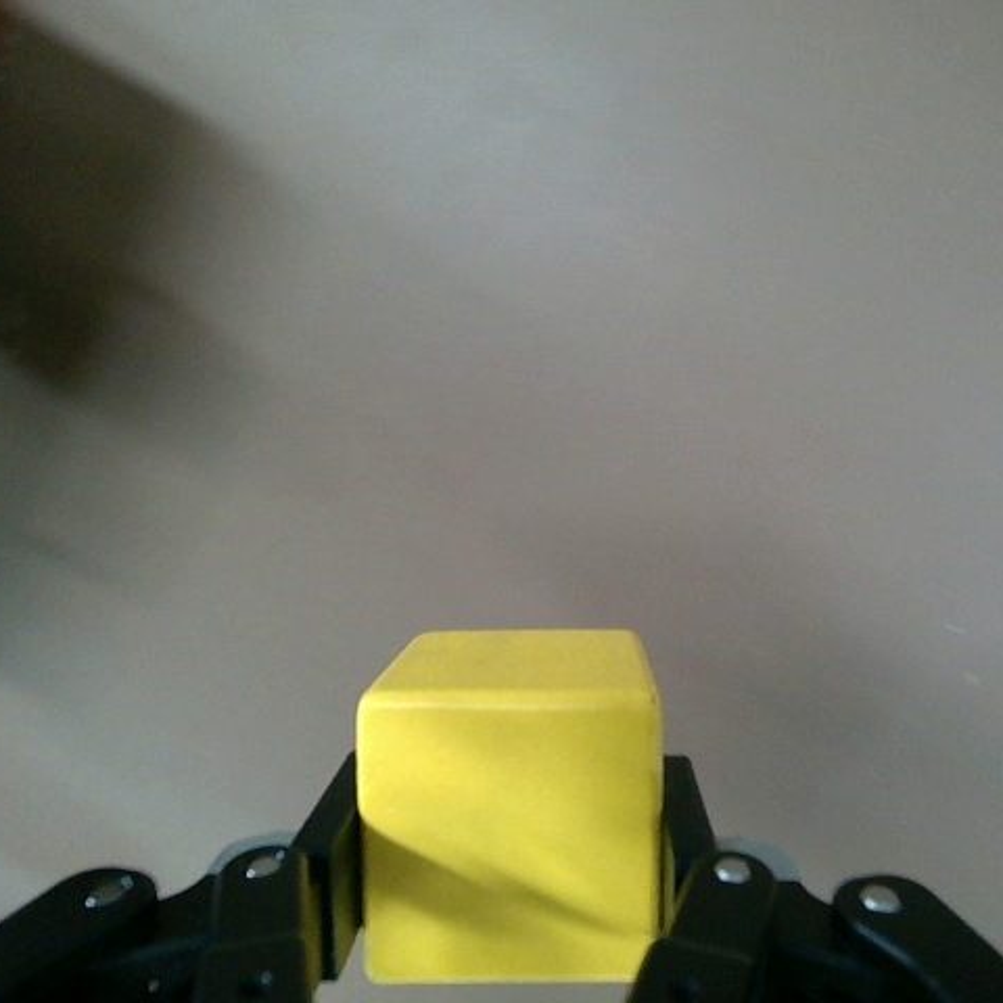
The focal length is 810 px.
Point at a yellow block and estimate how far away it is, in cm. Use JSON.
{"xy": [510, 742], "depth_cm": 13.2}
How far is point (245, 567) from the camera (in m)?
0.465
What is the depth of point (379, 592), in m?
0.460
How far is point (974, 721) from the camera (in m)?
0.439
